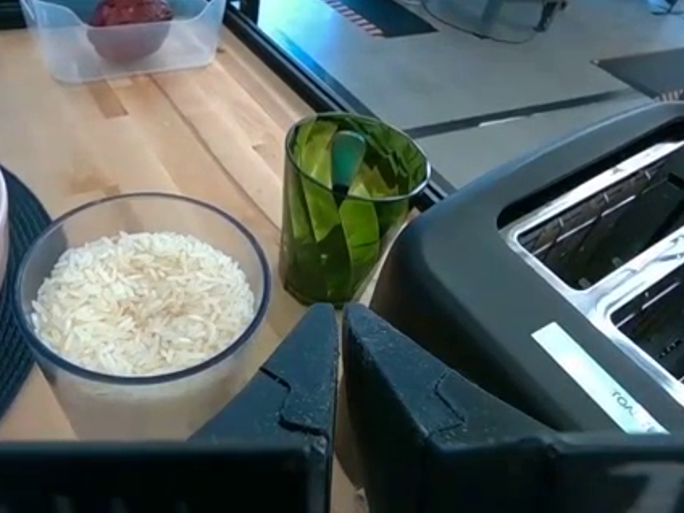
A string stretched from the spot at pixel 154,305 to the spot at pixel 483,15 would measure 3537 mm.
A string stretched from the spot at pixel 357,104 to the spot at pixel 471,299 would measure 2276 mm.
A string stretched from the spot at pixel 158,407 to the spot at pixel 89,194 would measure 304 mm.
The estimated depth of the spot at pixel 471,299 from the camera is 178 mm.
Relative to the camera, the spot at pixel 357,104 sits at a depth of 2345 mm.
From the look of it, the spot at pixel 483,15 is 3253 mm from the camera.
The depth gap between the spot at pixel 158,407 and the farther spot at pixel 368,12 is 3015 mm.
